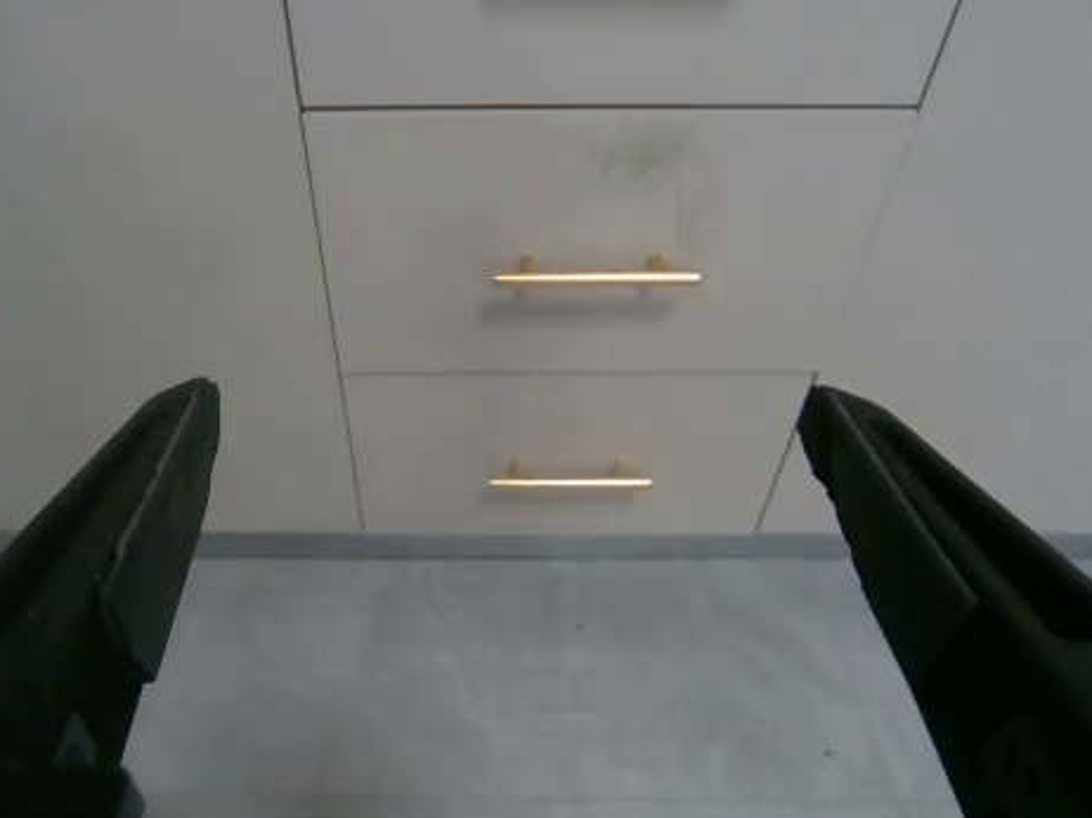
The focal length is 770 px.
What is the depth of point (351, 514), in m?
0.812
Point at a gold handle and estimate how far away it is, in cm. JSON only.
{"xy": [660, 275], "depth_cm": 59.1}
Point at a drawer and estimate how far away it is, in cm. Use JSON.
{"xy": [696, 429], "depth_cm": 72.9}
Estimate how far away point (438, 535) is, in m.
0.835
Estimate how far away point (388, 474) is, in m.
0.764
